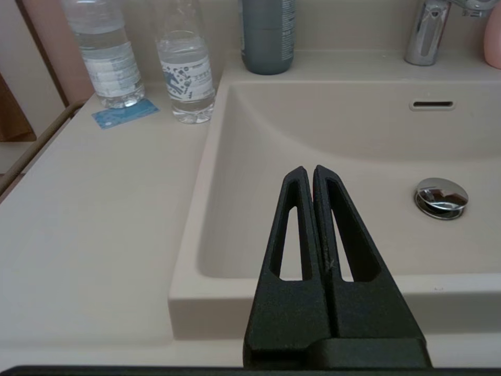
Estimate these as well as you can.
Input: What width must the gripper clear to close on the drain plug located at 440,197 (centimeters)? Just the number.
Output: 6.3
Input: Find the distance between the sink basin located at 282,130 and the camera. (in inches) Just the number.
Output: 19.3
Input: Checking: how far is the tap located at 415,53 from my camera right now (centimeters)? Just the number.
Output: 49.2
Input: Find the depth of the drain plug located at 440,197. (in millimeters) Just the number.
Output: 448
